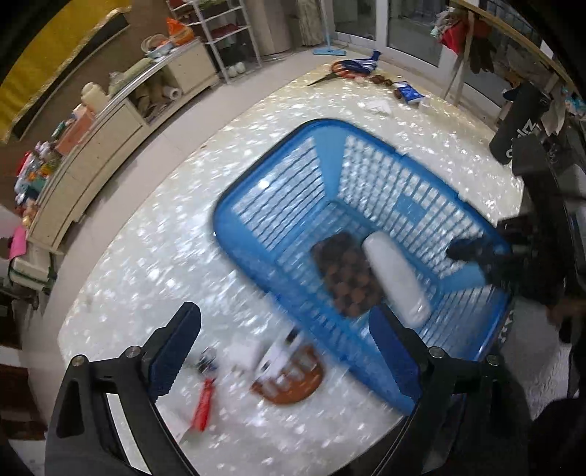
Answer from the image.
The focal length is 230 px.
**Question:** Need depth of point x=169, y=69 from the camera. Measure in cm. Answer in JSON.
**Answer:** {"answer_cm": 94.8}

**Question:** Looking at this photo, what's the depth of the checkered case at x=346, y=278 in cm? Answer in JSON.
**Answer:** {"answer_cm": 27.0}

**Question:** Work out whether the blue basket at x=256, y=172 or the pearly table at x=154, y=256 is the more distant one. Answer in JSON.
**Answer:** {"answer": "pearly table"}

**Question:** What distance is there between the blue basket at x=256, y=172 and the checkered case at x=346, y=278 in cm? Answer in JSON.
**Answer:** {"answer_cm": 16.4}

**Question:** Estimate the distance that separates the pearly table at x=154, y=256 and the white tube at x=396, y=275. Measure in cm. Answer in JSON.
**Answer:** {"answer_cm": 38.8}

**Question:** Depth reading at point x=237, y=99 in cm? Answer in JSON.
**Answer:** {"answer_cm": 117.3}

